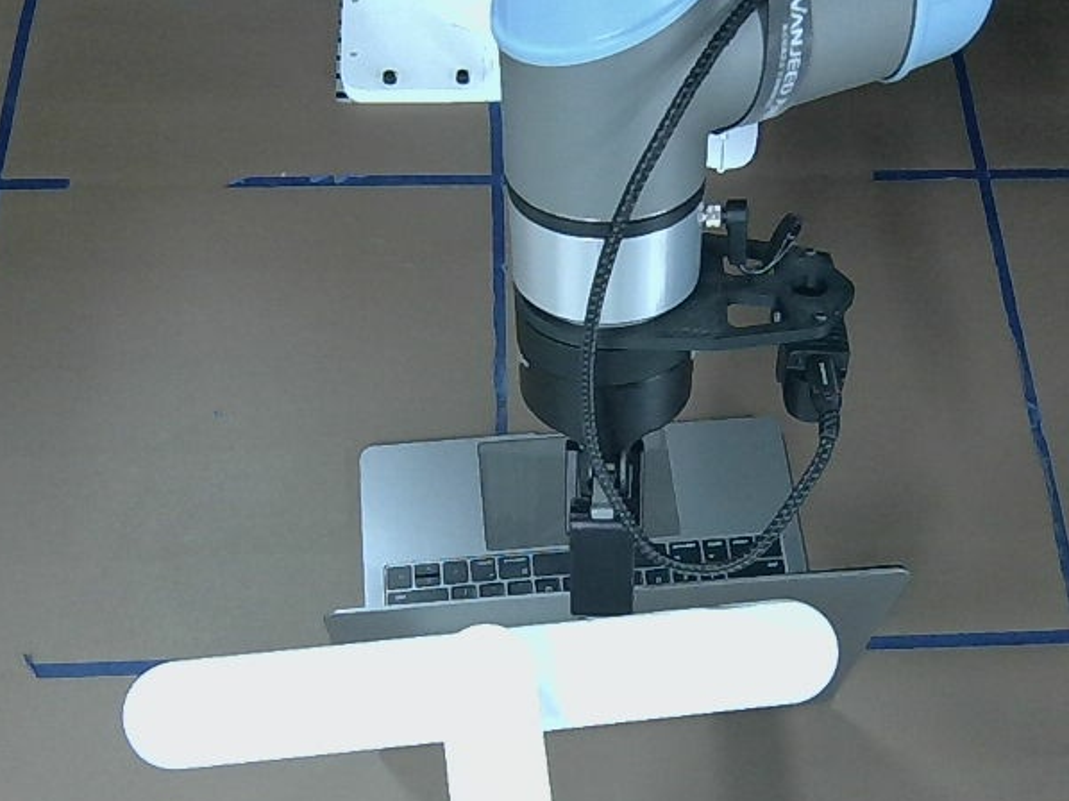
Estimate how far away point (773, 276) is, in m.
0.50
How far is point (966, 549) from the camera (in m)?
0.88
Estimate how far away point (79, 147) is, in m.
1.00
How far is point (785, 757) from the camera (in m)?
0.82
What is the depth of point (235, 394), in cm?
91.1
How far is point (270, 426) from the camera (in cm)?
89.7
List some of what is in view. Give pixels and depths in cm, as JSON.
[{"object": "grey laptop", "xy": [469, 533], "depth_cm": 86.1}, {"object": "black braided cable", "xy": [587, 349], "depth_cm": 48.3}]
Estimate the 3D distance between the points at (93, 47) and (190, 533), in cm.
46.1
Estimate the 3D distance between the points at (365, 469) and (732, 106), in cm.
50.5
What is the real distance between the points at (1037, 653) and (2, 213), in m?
0.84
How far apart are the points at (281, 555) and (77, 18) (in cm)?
54.0
